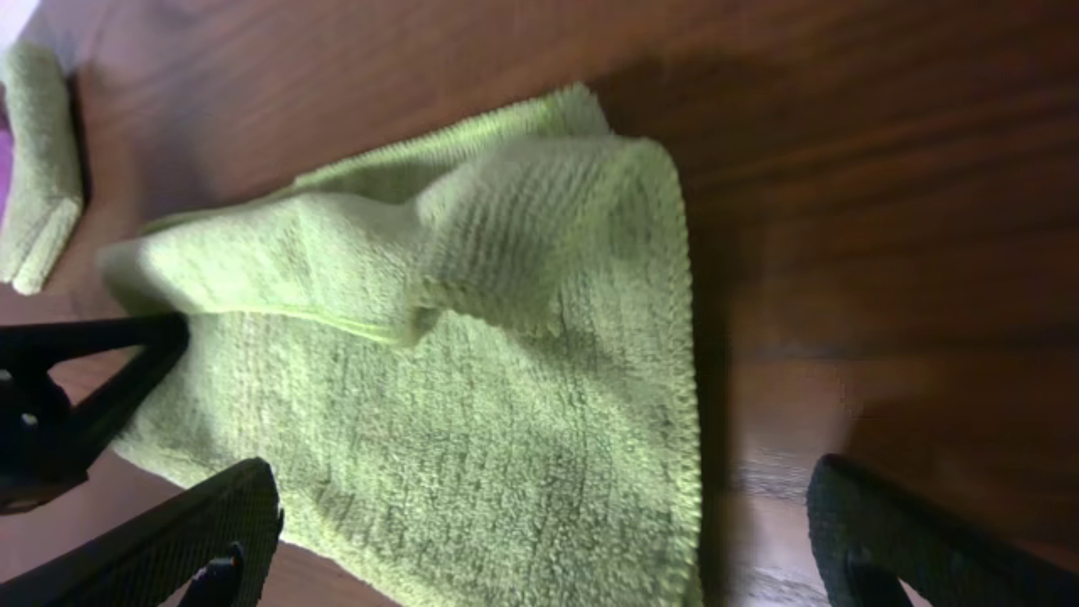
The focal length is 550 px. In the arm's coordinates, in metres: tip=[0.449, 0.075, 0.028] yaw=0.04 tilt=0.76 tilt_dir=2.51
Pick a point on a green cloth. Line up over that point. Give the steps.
Green cloth: at (435, 300)
Going straight down, the gripper lands at: (618, 462)
Offset right in the picture ≈ -0.022 m
Offset up in the picture ≈ 0.035 m
Picture right, in the arm's axes = (cos(yaw), sin(yaw)) = (cos(0.04), sin(0.04)) = (0.999, 0.040)
Picture up, in the arm's axes = (-sin(yaw), cos(yaw)) = (-0.040, 0.999)
Move = offset right × picture right + offset up × picture up = -0.022 × (0.999, 0.040) + 0.035 × (-0.040, 0.999) = (-0.023, 0.034) m
Goal = tip + move = (0.449, 0.075) + (-0.023, 0.034) = (0.426, 0.109) m
Length of the move = √((-0.023)² + 0.034²) = 0.041 m
Lined up before moving (within 0.02 m)? 0.041 ≥ 0.02, so no
